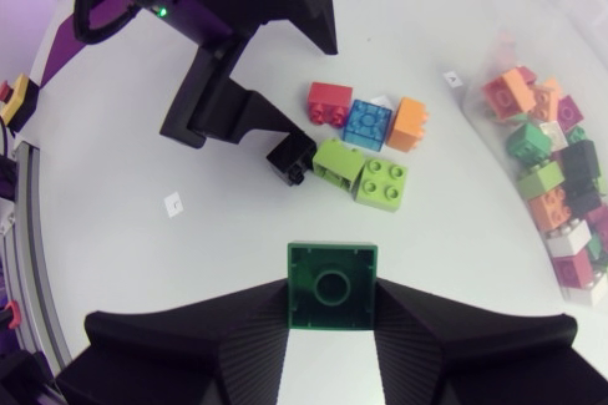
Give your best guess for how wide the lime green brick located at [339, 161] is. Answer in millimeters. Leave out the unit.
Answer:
33
